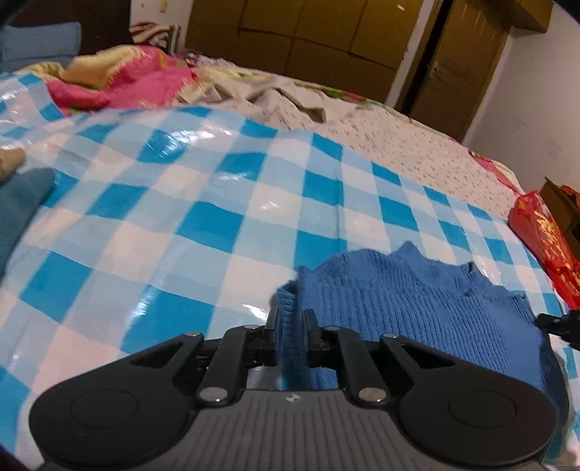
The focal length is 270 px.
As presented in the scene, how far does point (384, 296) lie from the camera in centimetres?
22.0

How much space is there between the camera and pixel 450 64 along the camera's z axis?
5.682 ft

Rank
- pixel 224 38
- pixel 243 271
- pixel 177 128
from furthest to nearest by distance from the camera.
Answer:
pixel 224 38, pixel 177 128, pixel 243 271

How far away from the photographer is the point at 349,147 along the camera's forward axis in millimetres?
448

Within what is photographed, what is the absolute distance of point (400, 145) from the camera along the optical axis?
2.084 feet

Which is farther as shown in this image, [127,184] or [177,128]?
[177,128]

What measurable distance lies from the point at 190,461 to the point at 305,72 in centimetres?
214.6

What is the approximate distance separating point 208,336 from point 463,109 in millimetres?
3059

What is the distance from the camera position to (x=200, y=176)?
0.29 meters

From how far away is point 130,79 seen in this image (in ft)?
1.49

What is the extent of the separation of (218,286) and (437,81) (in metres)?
2.74

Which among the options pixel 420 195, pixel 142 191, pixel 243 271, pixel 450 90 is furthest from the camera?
pixel 450 90

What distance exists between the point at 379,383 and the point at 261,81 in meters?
0.69

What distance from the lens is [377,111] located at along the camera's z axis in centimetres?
66.8

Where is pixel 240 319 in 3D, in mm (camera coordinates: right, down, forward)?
(-38, 48, 188)

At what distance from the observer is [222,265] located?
0.22 m

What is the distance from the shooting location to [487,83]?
5.959 feet

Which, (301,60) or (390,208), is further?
(301,60)

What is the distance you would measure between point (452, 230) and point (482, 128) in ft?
9.22

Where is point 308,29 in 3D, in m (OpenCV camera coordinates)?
(0.112, -1.589, 1.435)

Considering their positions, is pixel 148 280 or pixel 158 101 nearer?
pixel 148 280

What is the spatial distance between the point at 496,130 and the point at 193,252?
2.97 meters

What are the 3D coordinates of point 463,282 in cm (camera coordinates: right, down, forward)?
(20.7, 3.5, 27.9)
